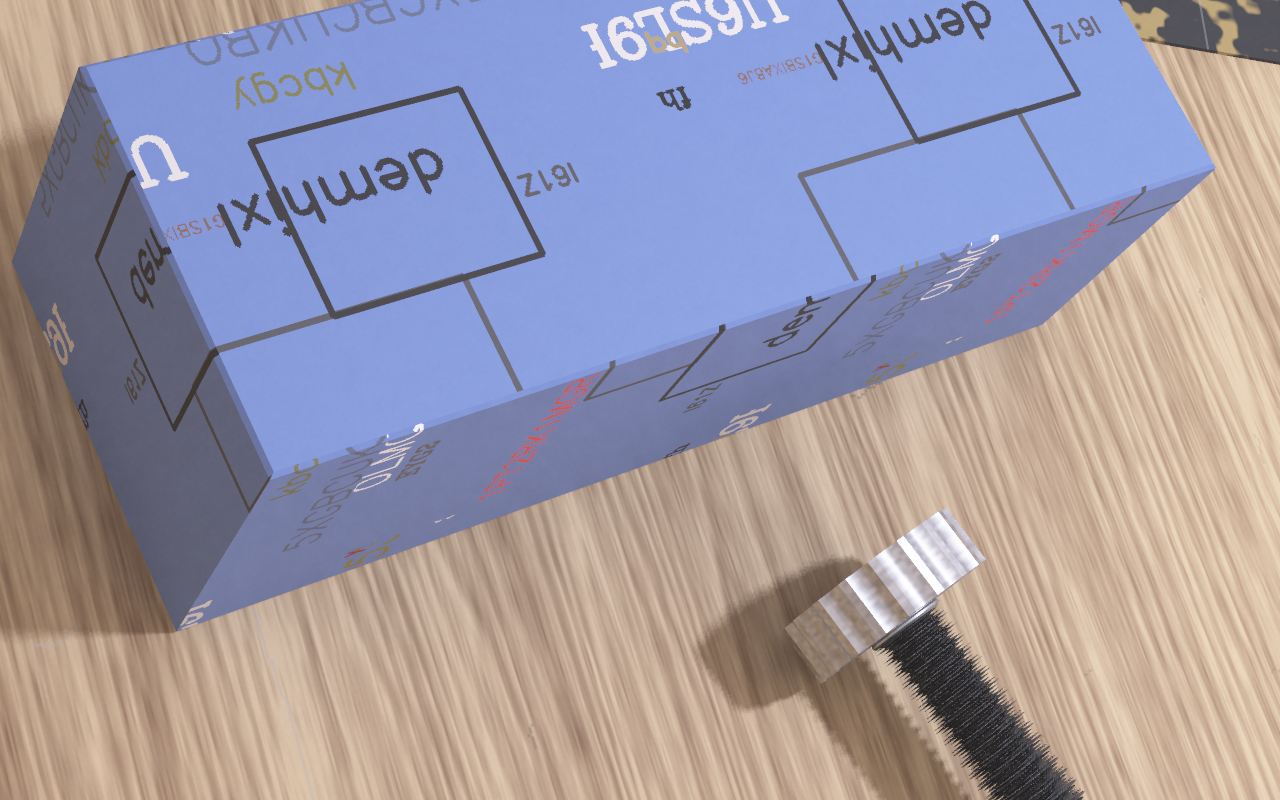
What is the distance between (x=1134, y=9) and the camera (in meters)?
0.599

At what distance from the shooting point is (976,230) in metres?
0.465

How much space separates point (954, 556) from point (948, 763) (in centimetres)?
4.8

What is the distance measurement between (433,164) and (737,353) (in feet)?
0.213

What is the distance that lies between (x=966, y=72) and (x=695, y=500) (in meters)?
0.096

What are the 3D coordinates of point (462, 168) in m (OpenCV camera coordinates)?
(-0.029, -0.038, 0.431)

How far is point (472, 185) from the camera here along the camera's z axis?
16.95 inches

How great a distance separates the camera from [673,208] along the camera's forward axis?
443 mm

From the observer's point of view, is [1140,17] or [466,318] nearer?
[466,318]

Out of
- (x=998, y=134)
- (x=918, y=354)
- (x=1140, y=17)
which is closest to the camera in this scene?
(x=998, y=134)

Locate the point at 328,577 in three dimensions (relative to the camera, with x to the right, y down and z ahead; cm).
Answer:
(-5.6, 3.2, 46.7)

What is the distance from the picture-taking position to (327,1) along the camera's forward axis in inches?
20.47

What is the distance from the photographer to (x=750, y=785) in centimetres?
48.1

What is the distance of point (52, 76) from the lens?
1.608 ft

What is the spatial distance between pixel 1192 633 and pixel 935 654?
79 mm

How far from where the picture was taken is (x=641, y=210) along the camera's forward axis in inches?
17.35

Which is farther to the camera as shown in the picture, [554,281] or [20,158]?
[20,158]
